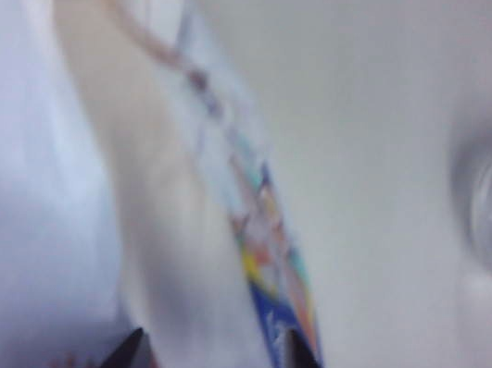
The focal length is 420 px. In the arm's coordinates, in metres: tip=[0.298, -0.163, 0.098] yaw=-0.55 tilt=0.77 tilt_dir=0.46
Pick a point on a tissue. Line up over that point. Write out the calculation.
Tissue: at (157, 222)
Where the gripper would land: (143, 286)
Offset right in the image ≈ 0.004 m
Offset up in the image ≈ 0.025 m
Image right, in the arm's axes = (cos(yaw), sin(yaw)) = (cos(-0.55), sin(-0.55)) = (0.853, -0.523)
Image up, in the arm's axes = (-sin(yaw), cos(yaw)) = (0.523, 0.853)
Move = offset right × image right + offset up × image up = 0.004 × (0.853, -0.523) + 0.025 × (0.523, 0.853) = (0.016, 0.019) m
Target = tip + move = (0.298, -0.163) + (0.016, 0.019) = (0.314, -0.144) m
Length of the move = √(0.016² + 0.019²) = 0.025 m
Lined up before moving (within 0.02 m)? 0.025 ≥ 0.02, so no
